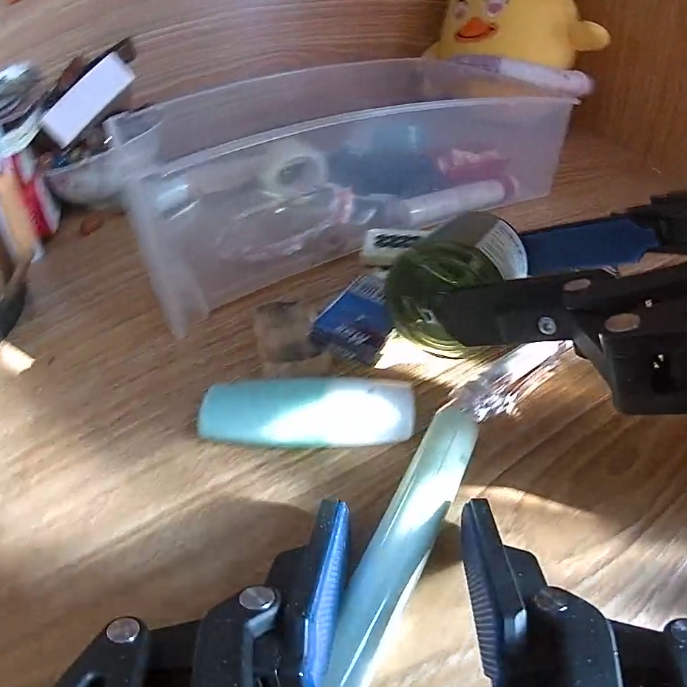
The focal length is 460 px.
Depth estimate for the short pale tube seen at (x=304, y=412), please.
13.9 centimetres
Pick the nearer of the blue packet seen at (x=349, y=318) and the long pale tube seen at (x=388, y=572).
The long pale tube
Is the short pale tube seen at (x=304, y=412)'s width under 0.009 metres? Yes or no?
No
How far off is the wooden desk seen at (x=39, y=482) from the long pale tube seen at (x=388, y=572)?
13.9 centimetres
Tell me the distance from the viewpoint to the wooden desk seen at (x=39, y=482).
12.9 centimetres
